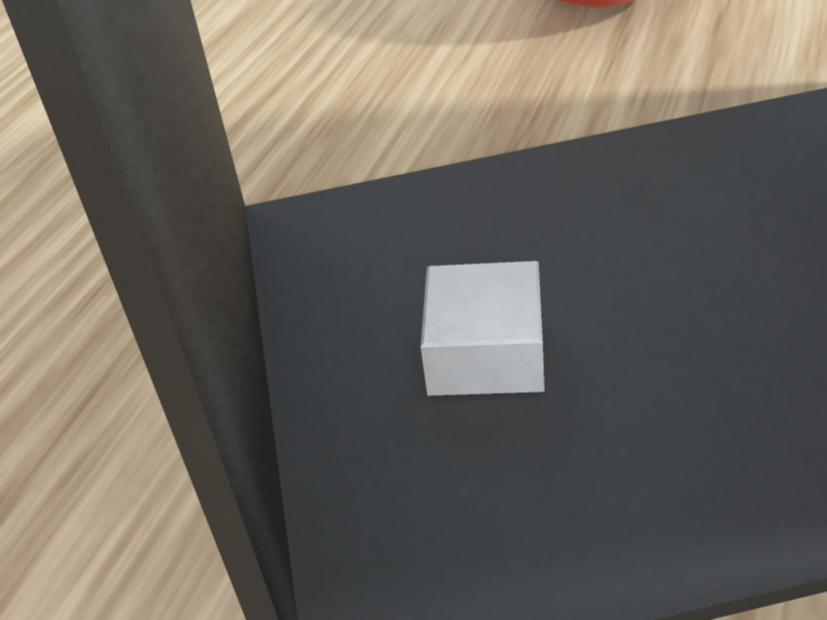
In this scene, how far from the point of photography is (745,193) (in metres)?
0.299

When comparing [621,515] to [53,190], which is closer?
[621,515]

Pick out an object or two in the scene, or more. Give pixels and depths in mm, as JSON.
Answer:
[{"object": "block", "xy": [482, 328], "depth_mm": 242}]

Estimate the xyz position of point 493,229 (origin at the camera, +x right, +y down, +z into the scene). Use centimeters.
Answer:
(2.3, -2.3, 29.9)

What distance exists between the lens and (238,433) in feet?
0.576

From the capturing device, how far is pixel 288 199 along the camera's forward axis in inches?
12.68

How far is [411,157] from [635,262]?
0.310 feet

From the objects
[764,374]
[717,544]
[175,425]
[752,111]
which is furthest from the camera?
[752,111]

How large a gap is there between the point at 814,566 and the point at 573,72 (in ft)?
0.714

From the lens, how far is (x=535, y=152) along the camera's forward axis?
327 mm

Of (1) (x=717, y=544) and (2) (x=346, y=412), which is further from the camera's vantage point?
(2) (x=346, y=412)

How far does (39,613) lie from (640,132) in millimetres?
223

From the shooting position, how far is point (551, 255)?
287 mm

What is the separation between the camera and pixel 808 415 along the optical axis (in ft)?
0.769

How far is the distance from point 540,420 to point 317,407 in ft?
0.179

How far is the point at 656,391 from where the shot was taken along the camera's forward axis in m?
0.245

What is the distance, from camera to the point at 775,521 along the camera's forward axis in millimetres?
214

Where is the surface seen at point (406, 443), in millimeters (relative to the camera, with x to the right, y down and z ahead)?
(-2, 31, 241)
